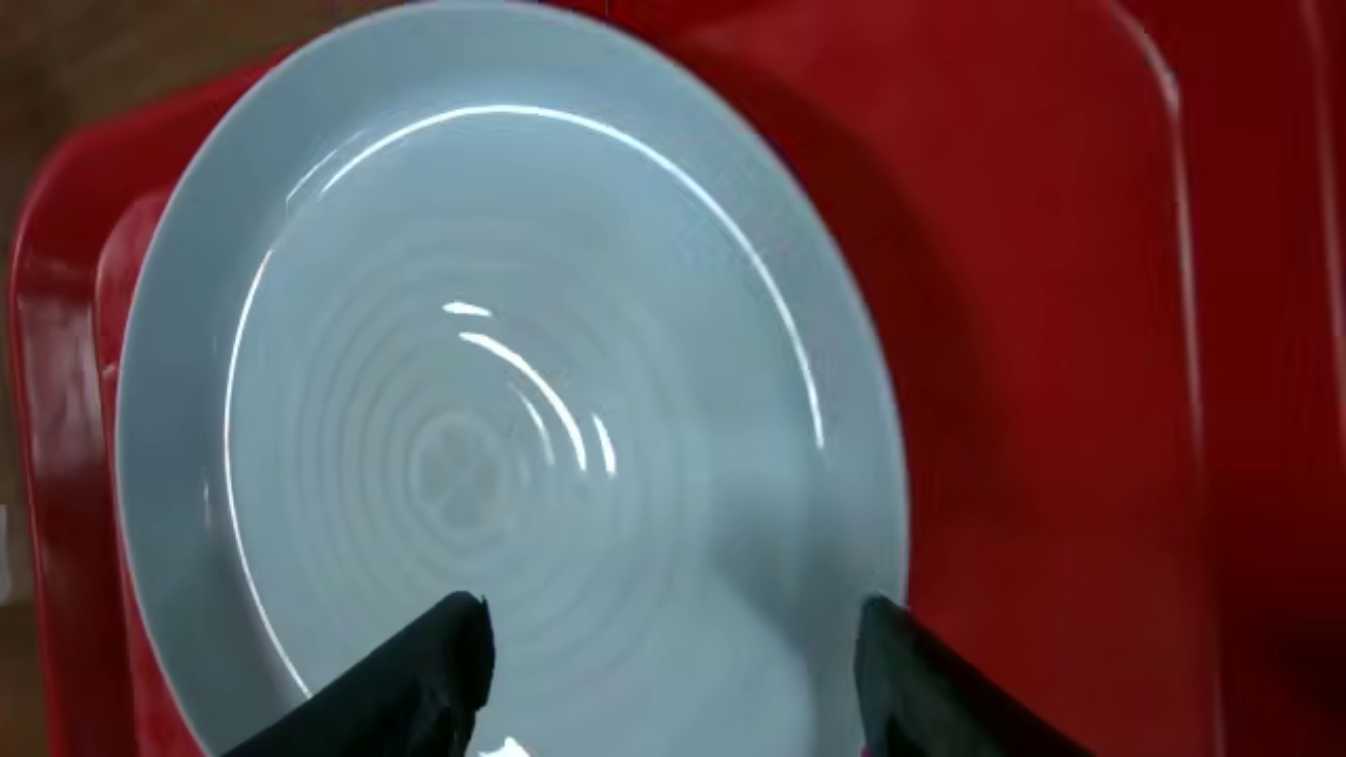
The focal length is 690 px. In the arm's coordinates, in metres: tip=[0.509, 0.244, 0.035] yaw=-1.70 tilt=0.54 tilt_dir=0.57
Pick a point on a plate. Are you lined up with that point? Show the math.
Plate: pixel (507, 377)
Going straight down, the gripper lands at: (733, 559)
Error right in the image ≈ -0.048 m
Error up in the image ≈ 0.034 m
Image right, in the arm's axes = (cos(yaw), sin(yaw)) = (cos(-1.70), sin(-1.70)) = (-0.129, -0.992)
Image up, in the arm's axes = (-sin(yaw), cos(yaw)) = (0.992, -0.129)
Move = error right × image right + error up × image up = -0.048 × (-0.129, -0.992) + 0.034 × (0.992, -0.129) = (0.040, 0.043) m
New position = tip + move = (0.509, 0.244) + (0.040, 0.043) = (0.549, 0.287) m
Length of the move = √(0.040² + 0.043²) = 0.059 m
Lined up (within 0.02 m)? 0.059 ≥ 0.02, so no
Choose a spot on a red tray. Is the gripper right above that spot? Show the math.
Red tray: pixel (1002, 158)
Going straight down, the gripper lands at: (733, 559)
Error right in the image ≈ 0.044 m
Error up in the image ≈ 0.070 m
Image right, in the arm's axes = (cos(yaw), sin(yaw)) = (cos(-1.70), sin(-1.70)) = (-0.129, -0.992)
Image up, in the arm's axes = (-sin(yaw), cos(yaw)) = (0.992, -0.129)
Move = error right × image right + error up × image up = 0.044 × (-0.129, -0.992) + 0.070 × (0.992, -0.129) = (0.064, -0.053) m
New position = tip + move = (0.509, 0.244) + (0.064, -0.053) = (0.573, 0.191) m
Length of the move = √(0.064² + (-0.053)²) = 0.083 m
Lined up (within 0.02 m)? 0.083 ≥ 0.02, so no
